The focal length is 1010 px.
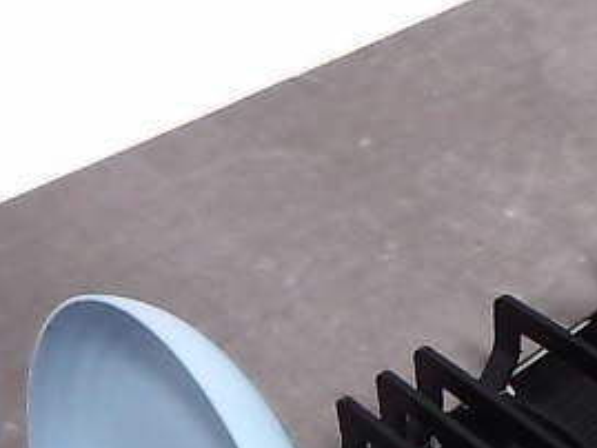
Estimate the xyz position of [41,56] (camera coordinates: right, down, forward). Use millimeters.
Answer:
(-177, -115, 773)

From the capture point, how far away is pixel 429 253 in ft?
2.12

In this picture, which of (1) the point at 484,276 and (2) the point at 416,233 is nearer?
(1) the point at 484,276

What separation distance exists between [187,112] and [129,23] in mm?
84

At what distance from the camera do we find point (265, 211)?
0.72 meters

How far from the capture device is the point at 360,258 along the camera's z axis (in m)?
0.66

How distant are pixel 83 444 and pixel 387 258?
0.914 feet

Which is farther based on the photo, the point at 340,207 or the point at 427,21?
the point at 427,21

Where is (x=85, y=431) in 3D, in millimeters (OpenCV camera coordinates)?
(-84, 84, 419)

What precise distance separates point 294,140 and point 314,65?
126mm

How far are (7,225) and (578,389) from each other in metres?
0.46

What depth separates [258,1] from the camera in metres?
0.85

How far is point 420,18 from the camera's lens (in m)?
0.94

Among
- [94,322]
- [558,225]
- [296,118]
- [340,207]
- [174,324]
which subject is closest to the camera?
[174,324]

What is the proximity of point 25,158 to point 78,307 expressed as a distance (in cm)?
44.6

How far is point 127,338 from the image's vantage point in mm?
380

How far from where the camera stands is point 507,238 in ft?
2.11

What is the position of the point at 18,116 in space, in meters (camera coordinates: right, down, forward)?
(-0.194, -0.074, 0.780)

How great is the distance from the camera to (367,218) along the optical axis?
27.28 inches

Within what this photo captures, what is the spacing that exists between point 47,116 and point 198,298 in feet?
0.71

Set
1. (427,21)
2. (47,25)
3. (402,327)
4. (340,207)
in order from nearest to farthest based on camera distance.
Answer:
(402,327) < (340,207) < (47,25) < (427,21)

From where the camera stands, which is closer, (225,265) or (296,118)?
(225,265)

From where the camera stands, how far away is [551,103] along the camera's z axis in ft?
2.52
